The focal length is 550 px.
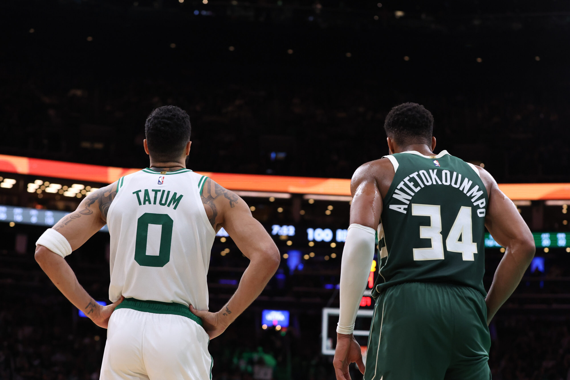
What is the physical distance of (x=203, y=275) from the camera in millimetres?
2824

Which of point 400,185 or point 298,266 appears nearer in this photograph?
point 400,185

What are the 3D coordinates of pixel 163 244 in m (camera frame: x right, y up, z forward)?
(-0.61, -0.27, 2.76)

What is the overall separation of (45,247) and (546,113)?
2312 centimetres

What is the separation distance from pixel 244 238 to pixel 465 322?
3.81 ft

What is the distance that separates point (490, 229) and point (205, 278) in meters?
1.61

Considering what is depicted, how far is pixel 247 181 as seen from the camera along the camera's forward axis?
1955cm

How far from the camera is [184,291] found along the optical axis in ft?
9.00

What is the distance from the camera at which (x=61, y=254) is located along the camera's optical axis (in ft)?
9.38

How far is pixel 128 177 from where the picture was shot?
9.75 feet

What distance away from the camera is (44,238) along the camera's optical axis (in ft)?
9.29

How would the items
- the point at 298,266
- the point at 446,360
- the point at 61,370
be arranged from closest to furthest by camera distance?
the point at 446,360
the point at 61,370
the point at 298,266

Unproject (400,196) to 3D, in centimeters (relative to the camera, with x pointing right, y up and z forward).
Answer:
(61, -3, 289)

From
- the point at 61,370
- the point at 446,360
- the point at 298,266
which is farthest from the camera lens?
the point at 298,266

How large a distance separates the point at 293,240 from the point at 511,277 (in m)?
16.4

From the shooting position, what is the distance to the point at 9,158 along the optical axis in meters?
17.5

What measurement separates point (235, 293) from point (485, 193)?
56.6 inches

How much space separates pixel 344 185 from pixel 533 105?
931 cm

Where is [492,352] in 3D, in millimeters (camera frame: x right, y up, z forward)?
(6572, -5156, 17531)

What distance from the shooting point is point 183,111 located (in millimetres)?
3043

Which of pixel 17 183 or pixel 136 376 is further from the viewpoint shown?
pixel 17 183

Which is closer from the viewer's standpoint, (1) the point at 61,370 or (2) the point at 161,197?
(2) the point at 161,197

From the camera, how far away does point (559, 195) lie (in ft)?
62.1
